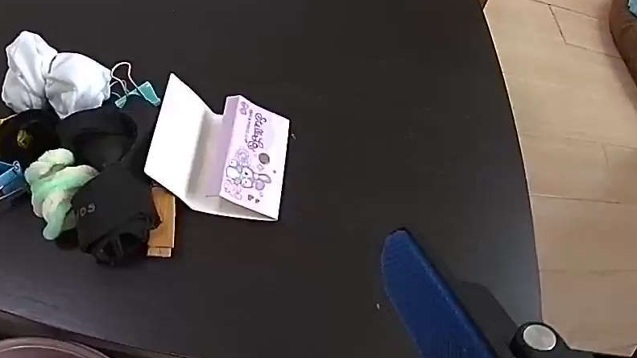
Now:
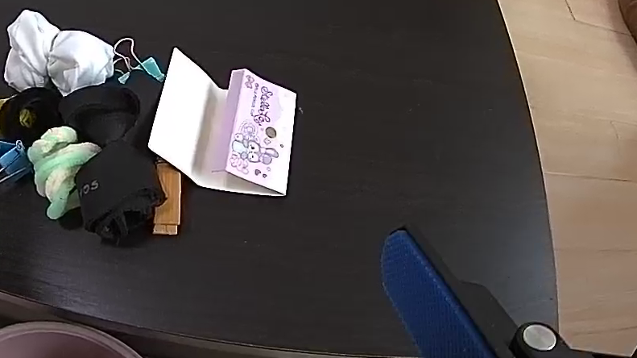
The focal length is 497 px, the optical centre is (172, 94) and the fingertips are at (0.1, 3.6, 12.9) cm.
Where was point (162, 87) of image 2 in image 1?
[158, 112]
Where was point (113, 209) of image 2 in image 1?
[110, 231]
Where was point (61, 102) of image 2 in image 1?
[59, 125]
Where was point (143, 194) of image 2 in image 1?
[139, 218]
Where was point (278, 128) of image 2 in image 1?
[271, 154]
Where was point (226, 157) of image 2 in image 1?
[220, 182]
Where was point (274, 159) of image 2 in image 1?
[266, 184]
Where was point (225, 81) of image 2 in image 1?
[220, 106]
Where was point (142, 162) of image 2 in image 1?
[137, 186]
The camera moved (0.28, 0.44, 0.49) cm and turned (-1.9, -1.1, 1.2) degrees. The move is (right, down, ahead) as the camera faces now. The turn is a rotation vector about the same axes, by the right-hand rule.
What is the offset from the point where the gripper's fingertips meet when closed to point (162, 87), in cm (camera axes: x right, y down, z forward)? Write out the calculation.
Same point in image 1: (158, 112)
Lens distortion: small
With the camera's turn undone = (158, 112) rotated by (1.9, 1.1, -1.2) degrees = (168, 96)
Parallax in y = 96 − 87 = 9 px, too small to triangulate
Estimated depth ≈ 25.1 cm
Right of the camera = (x − centre x) × depth ÷ focal length = (162 − 172) × 25.1 ÷ 497 = -0.5 cm
Down from the camera = (y − centre y) × depth ÷ focal length = (87 − 94) × 25.1 ÷ 497 = -0.4 cm
From the fingertips = (right, down, depth) − fingertips = (-0.5, -0.4, 25.1) − (0.1, 3.6, 12.9) = (-0.6, -4.0, 12.2) cm
Between the fingers? no
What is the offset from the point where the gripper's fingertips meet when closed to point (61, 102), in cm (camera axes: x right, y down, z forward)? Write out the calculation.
Same point in image 1: (59, 125)
Lens distortion: small
With the camera's turn undone = (59, 125) rotated by (1.9, 1.1, -1.2) degrees = (70, 111)
Parallax in x = 70 − 61 = 9 px, too small to triangulate
Estimated depth ≈ 25.5 cm
Right of the camera = (x − centre x) × depth ÷ focal length = (61 − 172) × 25.5 ÷ 497 = -5.7 cm
Down from the camera = (y − centre y) × depth ÷ focal length = (102 − 94) × 25.5 ÷ 497 = 0.4 cm
From the fingertips = (right, down, depth) − fingertips = (-5.7, 0.4, 25.5) − (0.1, 3.6, 12.9) = (-5.8, -3.2, 12.6) cm
Between the fingers? no
